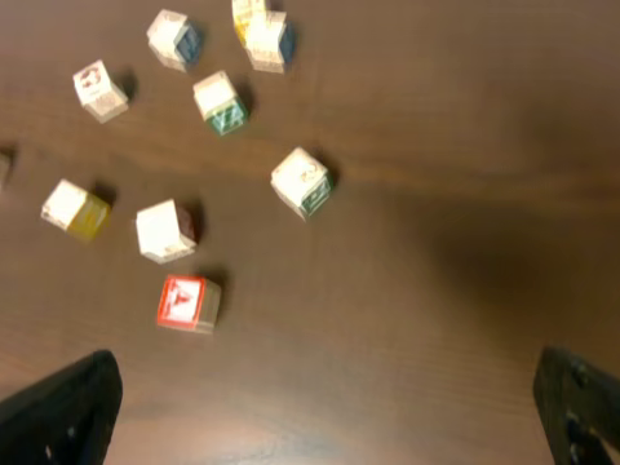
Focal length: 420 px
A grasp on the cream cube at (163, 220) requires a jaw opening of about 1.6 in.
Looking through the camera, the cream cube at (163, 220) is about 12.0 in away.
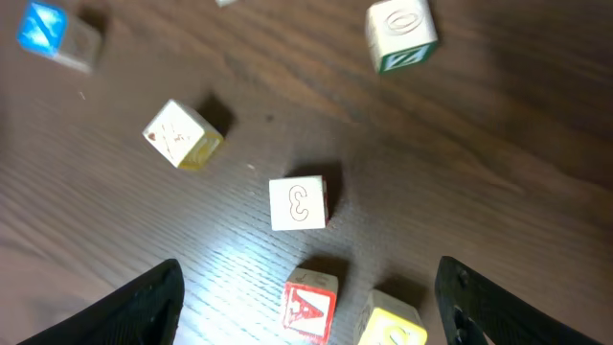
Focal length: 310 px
A grasp on the whitish block at (299, 209) requires a jaw opening of about 1.2 in.
Looking through the camera, the whitish block at (299, 209) is about 6.8 in away.
